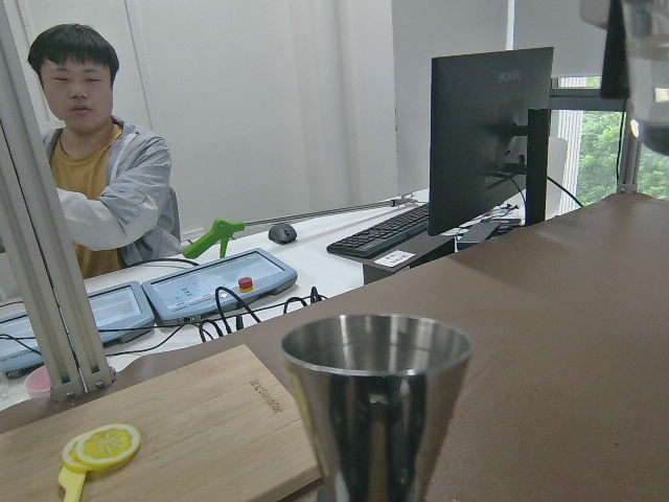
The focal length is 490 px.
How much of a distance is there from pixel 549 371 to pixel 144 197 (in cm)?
106.6

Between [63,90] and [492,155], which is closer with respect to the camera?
[492,155]

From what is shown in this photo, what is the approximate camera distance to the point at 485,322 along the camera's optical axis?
67.2cm

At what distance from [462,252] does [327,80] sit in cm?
185.4

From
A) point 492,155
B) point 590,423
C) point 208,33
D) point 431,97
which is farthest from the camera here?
point 208,33

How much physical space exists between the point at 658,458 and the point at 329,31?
2.409 m

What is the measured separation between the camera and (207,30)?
2426mm

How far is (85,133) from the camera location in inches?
51.16

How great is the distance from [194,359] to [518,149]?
0.838 meters

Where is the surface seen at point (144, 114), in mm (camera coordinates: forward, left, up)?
(2359, 924, 675)

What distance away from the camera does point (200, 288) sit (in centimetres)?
105.4

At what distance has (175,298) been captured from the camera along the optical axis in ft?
3.316

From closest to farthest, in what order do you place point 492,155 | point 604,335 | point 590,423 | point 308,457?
point 308,457
point 590,423
point 604,335
point 492,155

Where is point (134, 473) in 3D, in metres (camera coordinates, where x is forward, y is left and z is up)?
(0.445, 0.184, -0.201)

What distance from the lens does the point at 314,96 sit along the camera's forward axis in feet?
8.834

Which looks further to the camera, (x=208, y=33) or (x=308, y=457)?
(x=208, y=33)

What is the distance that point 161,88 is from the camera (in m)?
2.376

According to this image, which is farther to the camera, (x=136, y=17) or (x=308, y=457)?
(x=136, y=17)

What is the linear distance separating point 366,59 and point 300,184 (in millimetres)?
867

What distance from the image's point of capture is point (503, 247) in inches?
36.31

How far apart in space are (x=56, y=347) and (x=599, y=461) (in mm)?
574

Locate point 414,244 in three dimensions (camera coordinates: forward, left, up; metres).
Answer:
(1.075, -0.175, 0.021)

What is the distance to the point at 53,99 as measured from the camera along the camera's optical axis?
48.15 inches
